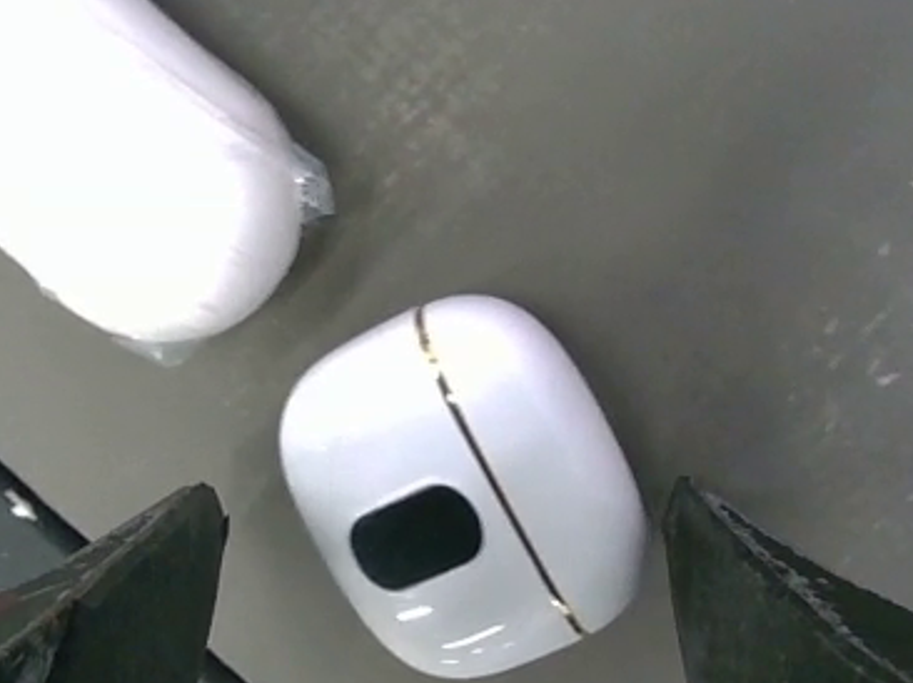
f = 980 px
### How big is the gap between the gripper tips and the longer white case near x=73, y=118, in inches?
3.0 in.

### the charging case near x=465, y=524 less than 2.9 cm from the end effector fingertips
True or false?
True.

